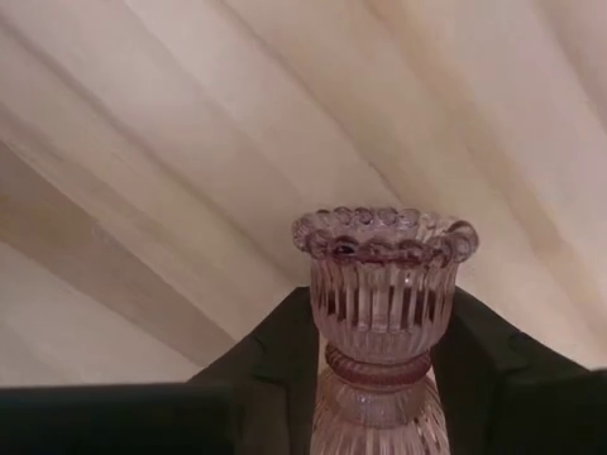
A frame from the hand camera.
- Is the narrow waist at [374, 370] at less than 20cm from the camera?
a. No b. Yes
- b. Yes
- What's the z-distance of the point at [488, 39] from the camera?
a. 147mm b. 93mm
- b. 93mm
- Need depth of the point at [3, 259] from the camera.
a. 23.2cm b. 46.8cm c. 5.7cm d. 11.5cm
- d. 11.5cm
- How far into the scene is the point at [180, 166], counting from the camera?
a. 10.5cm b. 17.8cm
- a. 10.5cm
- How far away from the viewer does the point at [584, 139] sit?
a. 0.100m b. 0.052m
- a. 0.100m
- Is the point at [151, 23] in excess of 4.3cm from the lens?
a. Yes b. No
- a. Yes
